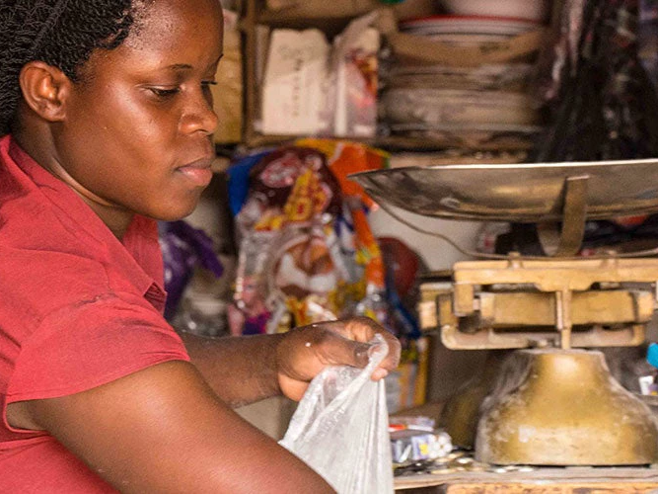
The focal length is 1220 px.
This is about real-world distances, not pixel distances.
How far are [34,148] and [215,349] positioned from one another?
395 mm

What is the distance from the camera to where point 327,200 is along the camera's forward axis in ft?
8.40

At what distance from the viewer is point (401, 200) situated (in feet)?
4.87

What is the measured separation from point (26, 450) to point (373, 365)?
0.35 metres

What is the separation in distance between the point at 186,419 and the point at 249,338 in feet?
1.61

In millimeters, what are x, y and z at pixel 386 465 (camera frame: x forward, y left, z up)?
(1205, -56, -215)

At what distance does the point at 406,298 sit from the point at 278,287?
34 centimetres

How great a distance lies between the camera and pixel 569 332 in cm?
147

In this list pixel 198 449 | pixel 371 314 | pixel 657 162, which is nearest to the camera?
pixel 198 449

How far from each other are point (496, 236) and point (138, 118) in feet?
5.43

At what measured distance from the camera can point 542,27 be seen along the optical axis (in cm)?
275

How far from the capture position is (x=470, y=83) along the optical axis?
8.86 feet

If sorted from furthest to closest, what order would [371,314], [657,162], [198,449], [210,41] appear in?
[371,314], [657,162], [210,41], [198,449]

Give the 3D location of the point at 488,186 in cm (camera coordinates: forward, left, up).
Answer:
(138, -18, 7)

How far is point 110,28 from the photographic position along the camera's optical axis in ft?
3.32

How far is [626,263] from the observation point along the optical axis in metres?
1.47

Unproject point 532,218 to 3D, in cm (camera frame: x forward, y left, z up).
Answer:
(150, -25, 3)

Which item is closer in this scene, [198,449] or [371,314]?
[198,449]

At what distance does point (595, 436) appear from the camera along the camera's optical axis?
4.56ft

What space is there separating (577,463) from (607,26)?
4.65 ft

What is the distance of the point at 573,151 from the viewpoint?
8.32ft

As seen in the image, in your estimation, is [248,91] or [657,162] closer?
[657,162]

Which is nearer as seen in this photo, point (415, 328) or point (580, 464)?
point (580, 464)
